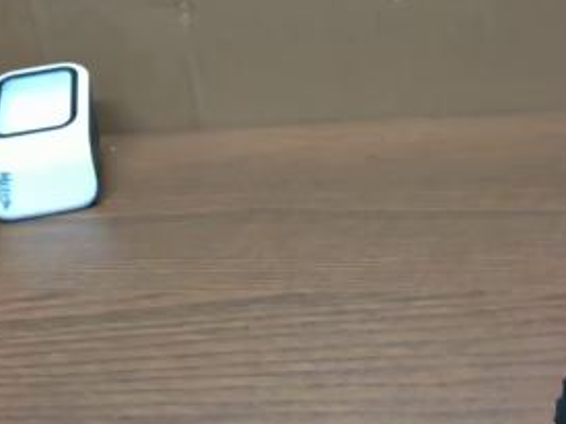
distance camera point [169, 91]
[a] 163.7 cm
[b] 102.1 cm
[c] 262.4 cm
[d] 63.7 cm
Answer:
[d] 63.7 cm
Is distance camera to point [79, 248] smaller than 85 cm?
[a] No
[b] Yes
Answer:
[b] Yes
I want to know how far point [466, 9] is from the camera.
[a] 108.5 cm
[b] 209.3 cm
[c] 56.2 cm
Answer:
[c] 56.2 cm
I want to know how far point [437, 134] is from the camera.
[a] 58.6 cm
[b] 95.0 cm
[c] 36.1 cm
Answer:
[a] 58.6 cm
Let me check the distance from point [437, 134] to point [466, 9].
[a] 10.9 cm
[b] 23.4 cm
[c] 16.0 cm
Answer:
[a] 10.9 cm
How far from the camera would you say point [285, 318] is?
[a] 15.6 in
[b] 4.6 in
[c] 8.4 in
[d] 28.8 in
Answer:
[a] 15.6 in
